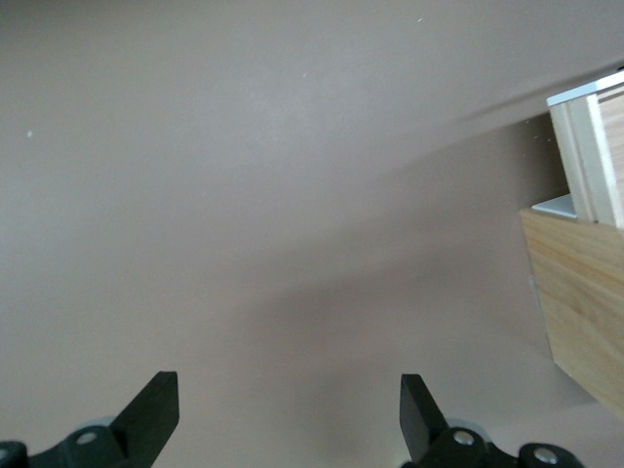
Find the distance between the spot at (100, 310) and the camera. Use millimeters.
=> About 600 mm from the camera.
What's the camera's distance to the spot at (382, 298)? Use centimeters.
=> It's about 58.7 cm away.
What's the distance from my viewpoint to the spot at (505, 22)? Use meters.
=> Depth: 0.499 m.
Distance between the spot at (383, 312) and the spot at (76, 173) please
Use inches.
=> 20.0 in
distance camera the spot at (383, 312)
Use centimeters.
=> The depth is 59.1 cm.
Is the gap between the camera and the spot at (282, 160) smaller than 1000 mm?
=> yes
